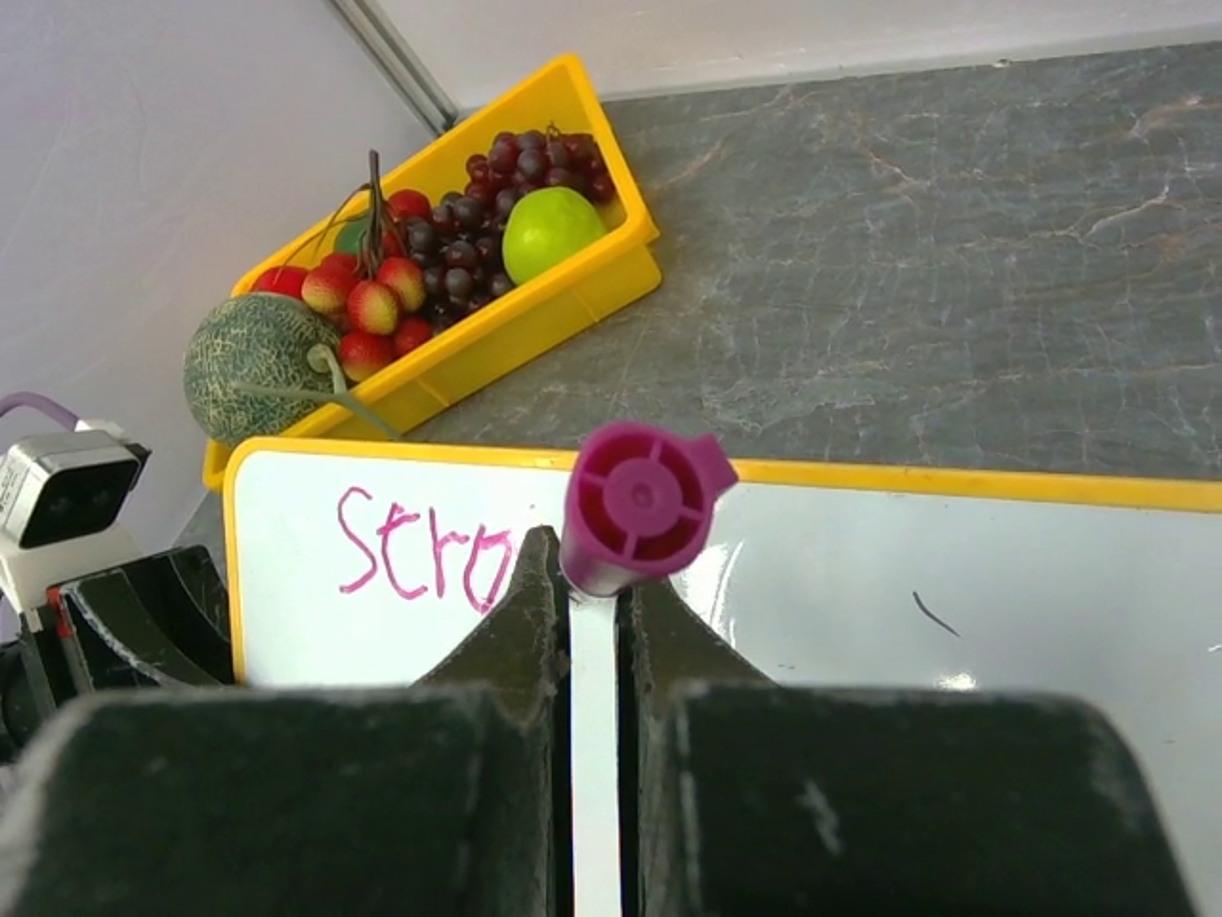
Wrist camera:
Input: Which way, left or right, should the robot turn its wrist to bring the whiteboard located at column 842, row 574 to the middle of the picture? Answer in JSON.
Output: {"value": "right"}
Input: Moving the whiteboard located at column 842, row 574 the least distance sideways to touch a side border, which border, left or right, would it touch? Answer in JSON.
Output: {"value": "right"}
